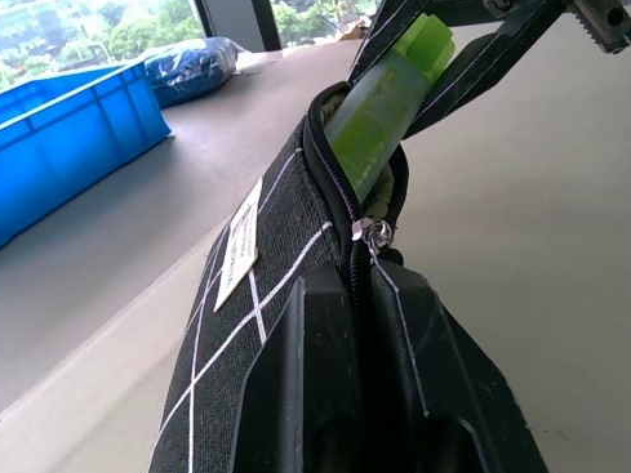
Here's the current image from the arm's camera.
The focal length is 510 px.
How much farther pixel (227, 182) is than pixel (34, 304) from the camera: 9 cm.
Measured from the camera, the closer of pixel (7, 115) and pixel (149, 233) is pixel (149, 233).
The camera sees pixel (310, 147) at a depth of 14 cm.
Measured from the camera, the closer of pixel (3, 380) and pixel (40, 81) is pixel (3, 380).
